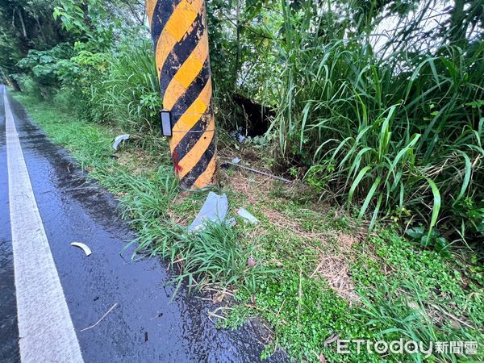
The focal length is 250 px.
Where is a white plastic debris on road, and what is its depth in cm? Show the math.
Location: (210, 211)
Opposite edges: (189, 231), (226, 196)
Span in pixels = sqrt((226 - 189)**2 + (231 - 196)**2) = 51 px
Actual span ~ 35.4 cm
Distance from the camera = focal length * actual span / span in pixels = 250 * 35.4 / 51 = 173.5 cm
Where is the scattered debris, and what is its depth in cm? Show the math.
Location: (258, 172)
Opposite edges: (223, 161), (292, 181)
Span in pixels = sqrt((292 - 223)**2 + (181 - 161)**2) = 72 px
Actual span ~ 64.3 cm
Distance from the camera = focal length * actual span / span in pixels = 250 * 64.3 / 72 = 223.3 cm
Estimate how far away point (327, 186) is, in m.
1.823
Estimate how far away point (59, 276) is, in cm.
138.2
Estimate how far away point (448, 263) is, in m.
1.392
